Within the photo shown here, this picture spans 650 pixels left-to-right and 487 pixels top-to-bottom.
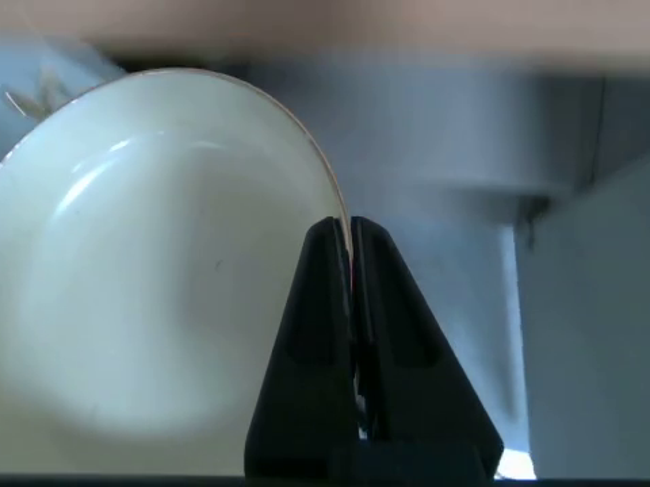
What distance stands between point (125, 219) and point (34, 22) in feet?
0.353

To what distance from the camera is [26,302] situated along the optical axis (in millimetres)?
168

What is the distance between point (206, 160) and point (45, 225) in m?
0.072

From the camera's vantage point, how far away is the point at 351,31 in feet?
0.532

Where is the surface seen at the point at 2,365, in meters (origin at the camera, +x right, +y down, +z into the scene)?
(-0.119, 0.045, 0.159)

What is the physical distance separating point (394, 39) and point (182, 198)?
0.321 ft

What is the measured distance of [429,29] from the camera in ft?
0.511

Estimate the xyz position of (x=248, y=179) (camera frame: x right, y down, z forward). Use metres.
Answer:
(-0.028, -0.024, 0.162)

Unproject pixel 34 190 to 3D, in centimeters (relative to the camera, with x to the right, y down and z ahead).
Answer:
(-11.4, -2.1, 17.0)

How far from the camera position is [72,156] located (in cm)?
17.1

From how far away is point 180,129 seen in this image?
0.167m

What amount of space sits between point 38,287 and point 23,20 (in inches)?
4.88

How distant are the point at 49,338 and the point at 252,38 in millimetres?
140

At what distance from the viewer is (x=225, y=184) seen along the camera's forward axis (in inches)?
6.47

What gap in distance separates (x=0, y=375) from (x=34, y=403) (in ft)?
0.053

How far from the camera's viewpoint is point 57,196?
174 millimetres

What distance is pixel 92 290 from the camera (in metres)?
0.171

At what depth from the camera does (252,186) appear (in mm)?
161
